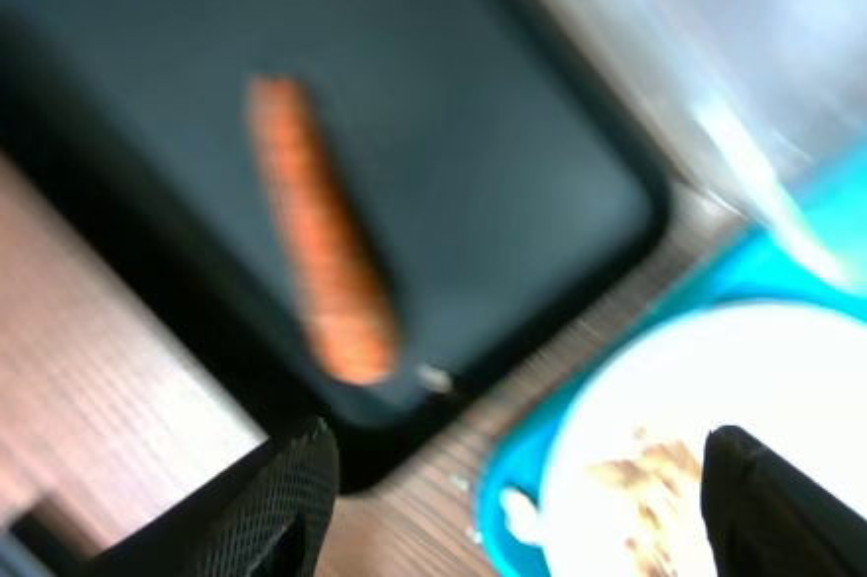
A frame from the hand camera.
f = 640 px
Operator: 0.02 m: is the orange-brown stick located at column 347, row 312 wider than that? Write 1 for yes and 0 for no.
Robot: 1
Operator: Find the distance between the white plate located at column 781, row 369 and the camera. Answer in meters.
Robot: roughly 0.282 m
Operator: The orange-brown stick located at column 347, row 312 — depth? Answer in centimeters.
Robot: roughly 26.6 cm
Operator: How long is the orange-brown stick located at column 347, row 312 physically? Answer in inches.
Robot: roughly 5.2 in
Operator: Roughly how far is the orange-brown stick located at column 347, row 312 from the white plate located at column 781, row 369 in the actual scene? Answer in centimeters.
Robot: roughly 19.0 cm
